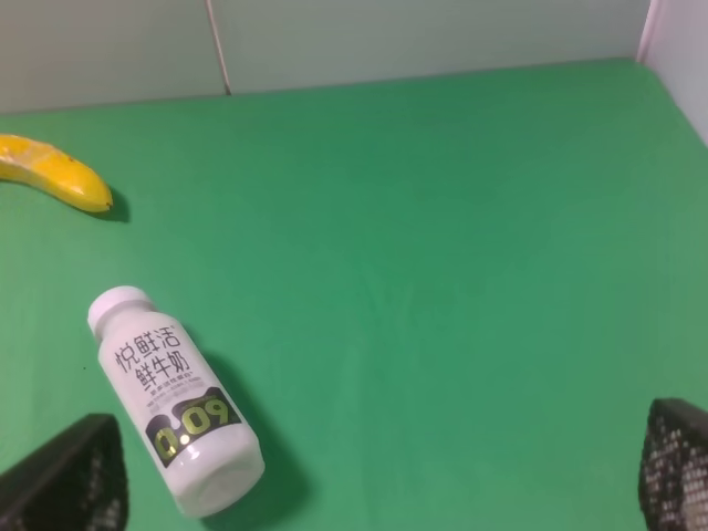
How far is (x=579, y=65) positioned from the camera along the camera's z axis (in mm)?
656

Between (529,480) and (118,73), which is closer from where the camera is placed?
(529,480)

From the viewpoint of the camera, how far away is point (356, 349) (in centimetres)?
44.0

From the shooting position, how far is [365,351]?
1.436 feet

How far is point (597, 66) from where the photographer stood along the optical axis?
65.3cm

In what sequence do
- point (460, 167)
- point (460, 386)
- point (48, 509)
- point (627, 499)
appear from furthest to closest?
point (460, 167)
point (460, 386)
point (627, 499)
point (48, 509)

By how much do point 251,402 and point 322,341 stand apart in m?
0.061

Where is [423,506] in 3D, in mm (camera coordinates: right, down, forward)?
(36, 128, 366)

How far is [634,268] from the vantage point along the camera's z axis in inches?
18.67

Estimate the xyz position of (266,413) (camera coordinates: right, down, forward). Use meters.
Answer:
(-0.055, 0.088, 0.411)

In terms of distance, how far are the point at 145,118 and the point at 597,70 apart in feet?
1.411

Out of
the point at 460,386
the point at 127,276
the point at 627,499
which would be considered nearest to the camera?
the point at 627,499

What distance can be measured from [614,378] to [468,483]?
116 mm

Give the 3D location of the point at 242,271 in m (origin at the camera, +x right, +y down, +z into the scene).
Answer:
(-0.083, 0.003, 0.495)

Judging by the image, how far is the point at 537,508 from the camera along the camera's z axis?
0.362 meters

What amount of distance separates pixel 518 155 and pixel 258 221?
0.737 ft

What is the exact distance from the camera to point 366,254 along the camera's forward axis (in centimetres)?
49.9

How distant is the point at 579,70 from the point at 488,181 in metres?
0.190

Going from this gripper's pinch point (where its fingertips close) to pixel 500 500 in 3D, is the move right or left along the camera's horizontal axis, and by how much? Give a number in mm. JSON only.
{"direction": "right", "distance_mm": 75}

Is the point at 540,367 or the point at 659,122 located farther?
the point at 659,122

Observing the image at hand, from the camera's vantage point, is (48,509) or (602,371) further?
(602,371)

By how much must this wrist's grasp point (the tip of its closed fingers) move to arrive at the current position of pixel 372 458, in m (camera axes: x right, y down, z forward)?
(0.007, 0.079, 0.266)

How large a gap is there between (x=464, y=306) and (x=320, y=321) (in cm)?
9.8

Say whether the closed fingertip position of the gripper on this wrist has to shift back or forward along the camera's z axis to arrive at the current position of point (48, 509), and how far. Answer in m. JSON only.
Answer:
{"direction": "back", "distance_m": 0.027}

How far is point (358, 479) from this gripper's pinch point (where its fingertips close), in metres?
0.273

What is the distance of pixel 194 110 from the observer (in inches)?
25.13

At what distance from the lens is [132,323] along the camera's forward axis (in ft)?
1.301
